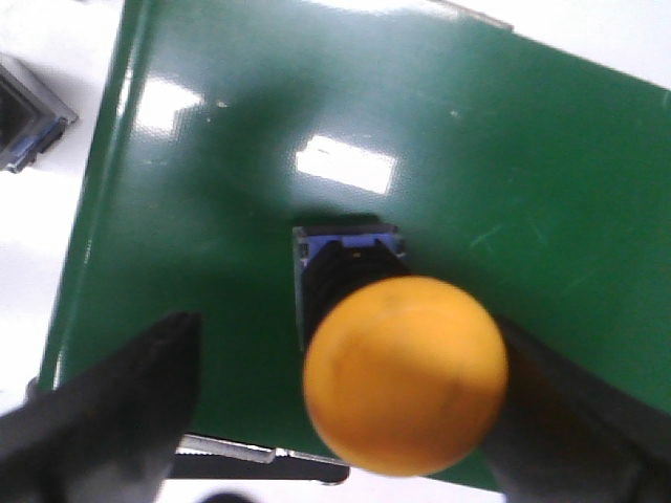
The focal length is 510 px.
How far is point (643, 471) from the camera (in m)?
0.065
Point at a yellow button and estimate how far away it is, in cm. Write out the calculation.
Location: (406, 369)
Opposite edges: (304, 376), (506, 376)
Size in pixels = 506 - 304 = 202 px
Real size ≈ 3.8 cm
Distance = focal length · real size / size in pixels = 510 · 3.8 / 202 = 9.6 cm
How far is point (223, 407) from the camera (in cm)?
16.9
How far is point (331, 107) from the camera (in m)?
0.158
